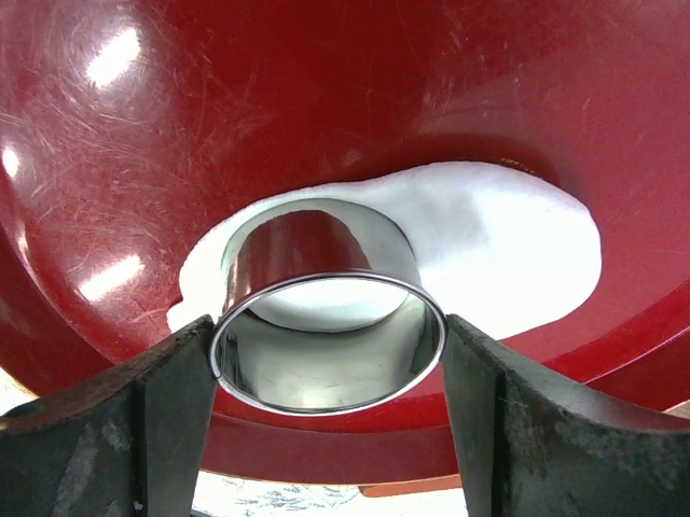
[request] How far does the camera sit from point x=110, y=181 in cm? Reply in plain English.
[reply] Looks like 12.9 centimetres.
[request] How far does the camera sit from point x=363, y=32 in cm? Reply in plain English.
[reply] Looks like 11.0 centimetres.
[request] How far does the camera sit from point x=534, y=336 in cm? Reply in plain English.
[reply] Looks like 21.0 centimetres.
[request] How far does the camera sit from point x=359, y=439 in cm? Reply in plain English.
[reply] Looks like 25.1 centimetres.
